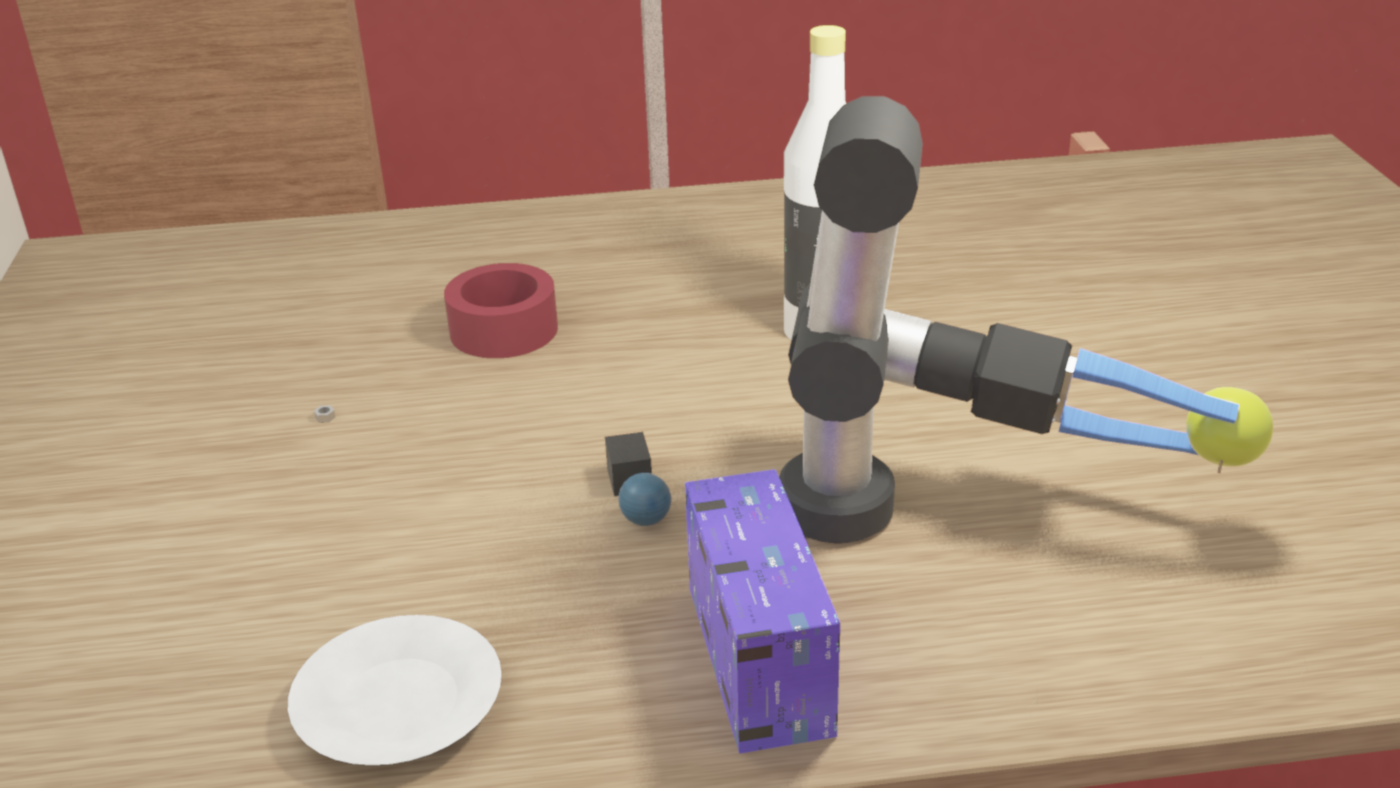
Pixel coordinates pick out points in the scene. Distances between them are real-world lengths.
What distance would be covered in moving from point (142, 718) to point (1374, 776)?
61.70 inches

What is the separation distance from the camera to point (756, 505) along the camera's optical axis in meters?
1.033

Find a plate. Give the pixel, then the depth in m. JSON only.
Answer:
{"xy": [394, 689], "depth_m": 1.028}

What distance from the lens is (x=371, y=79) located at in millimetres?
4185

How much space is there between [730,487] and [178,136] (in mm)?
2260

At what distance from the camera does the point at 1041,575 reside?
1117 millimetres

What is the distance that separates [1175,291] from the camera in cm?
148.4

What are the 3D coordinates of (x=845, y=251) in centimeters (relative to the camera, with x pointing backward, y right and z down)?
(-103.6, 10.3, -10.1)

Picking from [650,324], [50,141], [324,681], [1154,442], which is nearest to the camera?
[324,681]

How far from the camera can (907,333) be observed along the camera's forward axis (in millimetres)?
1130

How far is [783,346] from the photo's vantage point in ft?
4.643

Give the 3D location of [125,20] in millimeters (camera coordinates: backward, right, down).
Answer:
(-2815, -1108, -720)

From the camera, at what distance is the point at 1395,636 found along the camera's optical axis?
1.048m

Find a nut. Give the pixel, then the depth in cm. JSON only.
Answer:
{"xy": [324, 414], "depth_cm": 132.2}

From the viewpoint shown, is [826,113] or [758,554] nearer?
[758,554]

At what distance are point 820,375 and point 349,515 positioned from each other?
0.416 m

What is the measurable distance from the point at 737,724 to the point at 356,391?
22.82 inches

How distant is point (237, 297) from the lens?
5.031 feet

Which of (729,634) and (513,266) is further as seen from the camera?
(513,266)
